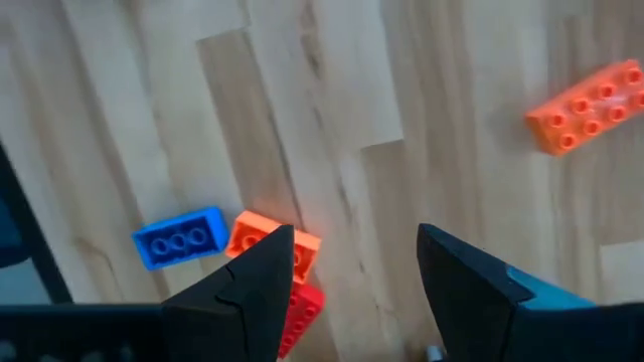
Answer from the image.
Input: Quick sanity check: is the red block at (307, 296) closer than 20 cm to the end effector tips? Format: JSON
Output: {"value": true}
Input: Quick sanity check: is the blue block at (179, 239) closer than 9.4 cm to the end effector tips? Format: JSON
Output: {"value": false}
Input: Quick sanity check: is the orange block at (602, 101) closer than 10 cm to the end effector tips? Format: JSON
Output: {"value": false}
